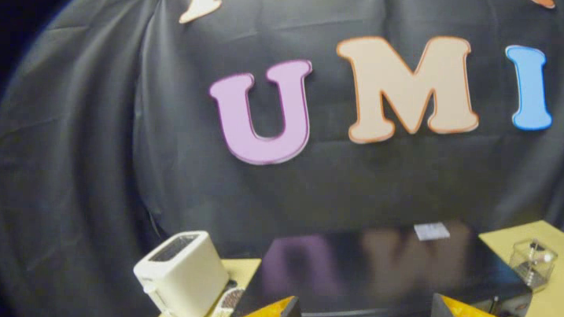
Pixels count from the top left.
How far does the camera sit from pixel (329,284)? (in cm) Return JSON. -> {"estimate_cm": 25.1}
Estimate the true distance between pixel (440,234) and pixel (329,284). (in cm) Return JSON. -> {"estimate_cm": 18.5}
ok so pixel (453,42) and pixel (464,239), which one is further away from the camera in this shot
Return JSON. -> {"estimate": "pixel (453,42)"}
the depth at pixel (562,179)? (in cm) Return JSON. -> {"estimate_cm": 46.0}
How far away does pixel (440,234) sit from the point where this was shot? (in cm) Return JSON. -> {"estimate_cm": 29.9}
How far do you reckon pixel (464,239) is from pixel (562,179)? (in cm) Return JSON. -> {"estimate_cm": 68.1}
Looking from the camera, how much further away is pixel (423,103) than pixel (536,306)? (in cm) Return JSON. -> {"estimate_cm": 35.5}
